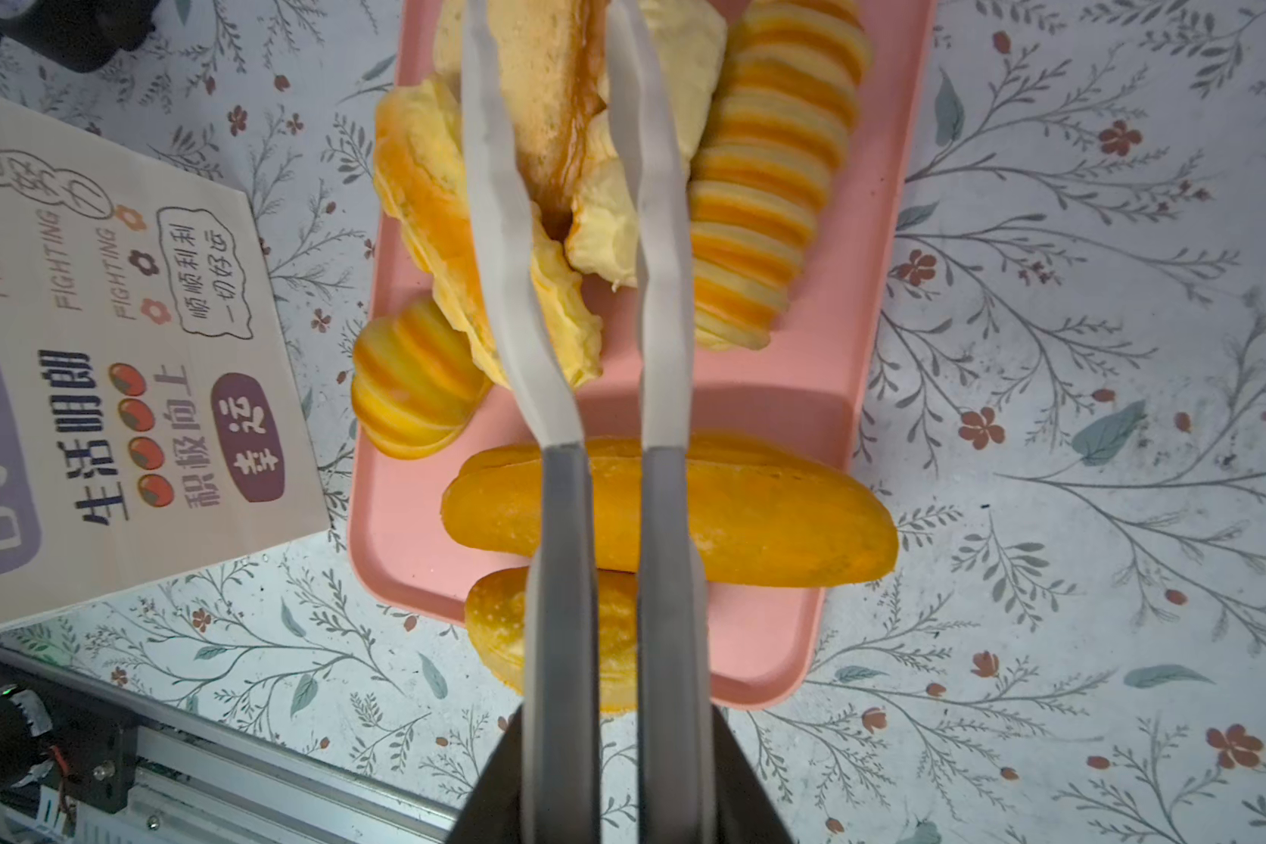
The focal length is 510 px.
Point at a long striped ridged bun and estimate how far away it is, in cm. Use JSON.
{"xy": [798, 51], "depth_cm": 20.8}
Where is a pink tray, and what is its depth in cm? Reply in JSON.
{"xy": [788, 392], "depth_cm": 25.2}
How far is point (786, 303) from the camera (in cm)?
22.9
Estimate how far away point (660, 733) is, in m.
0.07
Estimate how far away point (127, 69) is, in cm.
34.4
